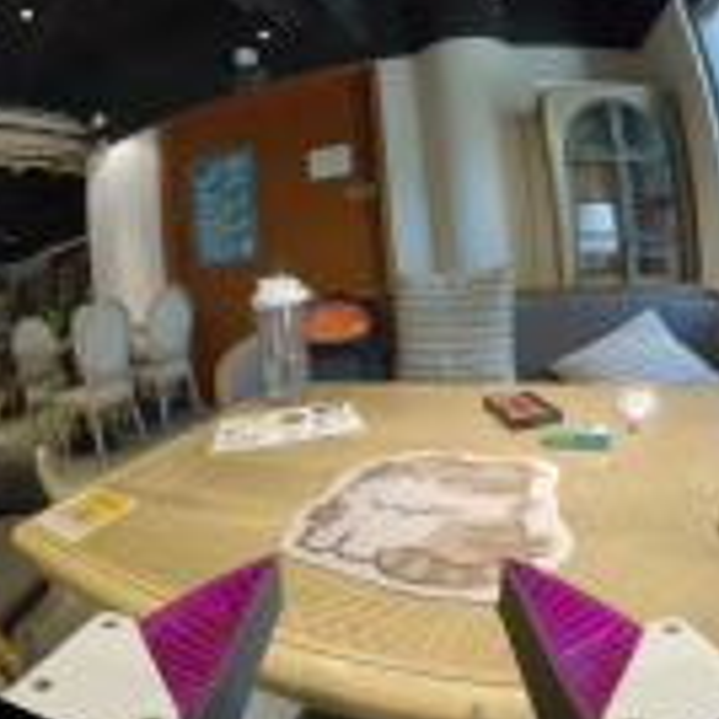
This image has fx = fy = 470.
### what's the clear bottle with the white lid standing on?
The light wooden table

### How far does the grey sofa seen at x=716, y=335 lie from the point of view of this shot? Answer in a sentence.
The distance from the camera to the grey sofa seen at x=716, y=335 is 132.7 cm.

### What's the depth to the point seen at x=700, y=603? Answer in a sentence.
The distance from the camera to the point seen at x=700, y=603 is 21.5 cm.

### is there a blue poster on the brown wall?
Yes, there is.

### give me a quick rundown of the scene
A gripper with purple-faced fingers is facing a light wooden table in what looks like a cafe or lounge. On the table are a cat-shaped mat, a clear bottle with a white lid, a printed sheet, a yellow and white card, a dark box and a couple of small items. Behind it are a grey sofa with striped cushions, pale oval-backed chairs and a brown wall with a blue poster.

